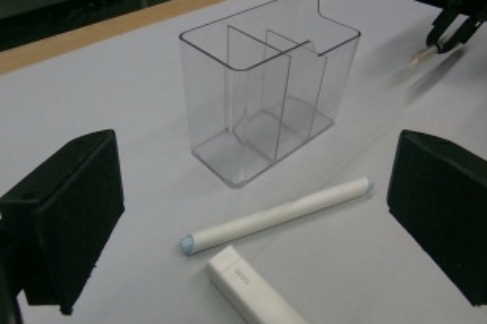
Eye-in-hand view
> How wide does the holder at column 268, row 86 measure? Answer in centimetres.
Approximately 13.3 centimetres
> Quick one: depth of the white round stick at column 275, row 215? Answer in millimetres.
Approximately 235 millimetres
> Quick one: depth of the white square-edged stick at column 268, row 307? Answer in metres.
Approximately 0.181 metres
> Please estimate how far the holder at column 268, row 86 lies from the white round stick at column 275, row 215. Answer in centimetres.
Approximately 8.7 centimetres
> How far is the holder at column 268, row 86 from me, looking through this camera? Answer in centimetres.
Approximately 21.2 centimetres
